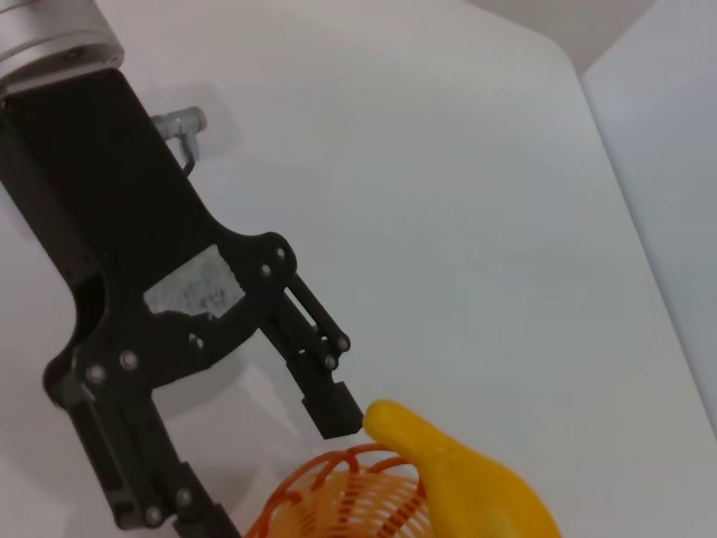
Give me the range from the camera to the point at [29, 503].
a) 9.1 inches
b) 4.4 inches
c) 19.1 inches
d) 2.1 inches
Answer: a)
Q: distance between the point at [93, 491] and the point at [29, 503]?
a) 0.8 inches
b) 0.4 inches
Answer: a)
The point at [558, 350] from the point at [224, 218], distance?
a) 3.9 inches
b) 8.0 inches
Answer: b)
